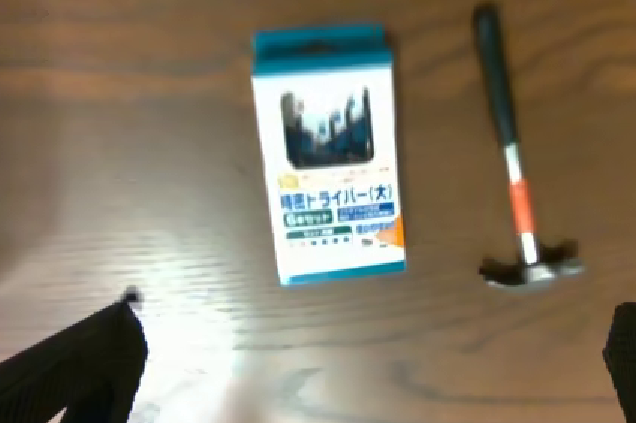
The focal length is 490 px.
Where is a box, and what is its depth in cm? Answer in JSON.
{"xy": [323, 94], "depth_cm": 26.8}
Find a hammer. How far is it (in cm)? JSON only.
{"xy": [543, 263], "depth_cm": 32.9}
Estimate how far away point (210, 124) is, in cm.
28.7
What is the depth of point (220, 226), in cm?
30.0
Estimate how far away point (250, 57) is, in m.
0.282
